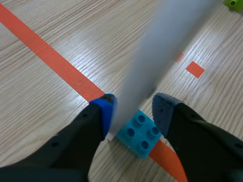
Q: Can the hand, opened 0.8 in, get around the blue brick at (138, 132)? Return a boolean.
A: false
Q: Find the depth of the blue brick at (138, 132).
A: about 0.134 m
